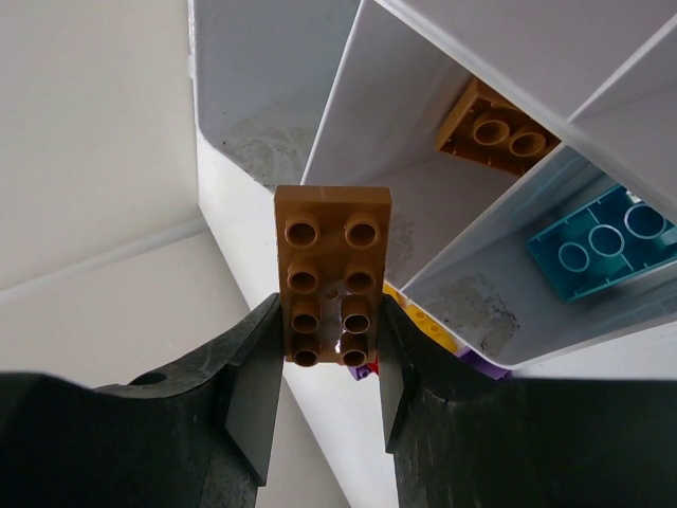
Looking at this photo, what's the depth of the surface at (333, 489)? A rough figure will do.
80 centimeters.
Would you say the surface at (148, 343) is behind the surface at (171, 55), depth-wise, from the camera's view?
Yes.
Compute the depth of the surface at (237, 452) in camera coordinates. A rough figure will do.
8 centimeters.
If I'm looking through this camera, how far away is the surface at (35, 150)? A rough figure will do.
57 centimeters.
How much distance separates the camera from the surface at (383, 147)? A rough figure will do.
16 centimeters.
how far is the surface at (35, 150) from the surface at (225, 155) in real life
A rough figure will do.
56 centimeters.
distance from camera to the surface at (225, 155)? A rough figure will do.
17 centimeters.
The surface at (383, 147) and the surface at (148, 343): distance? A rough figure will do.
83 centimeters.
